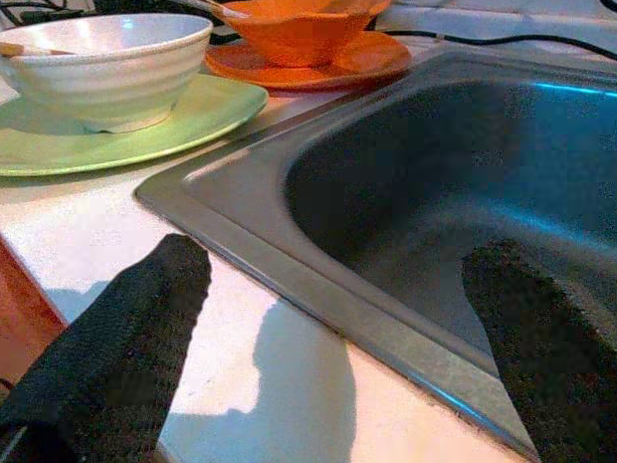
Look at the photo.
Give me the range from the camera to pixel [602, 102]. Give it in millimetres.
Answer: 360 mm
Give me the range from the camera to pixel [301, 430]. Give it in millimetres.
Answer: 122 mm
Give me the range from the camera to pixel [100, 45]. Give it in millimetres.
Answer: 330 mm
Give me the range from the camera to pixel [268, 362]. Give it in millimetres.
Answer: 141 mm
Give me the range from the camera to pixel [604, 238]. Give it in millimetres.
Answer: 403 mm
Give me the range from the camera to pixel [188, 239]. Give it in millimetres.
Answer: 96 mm
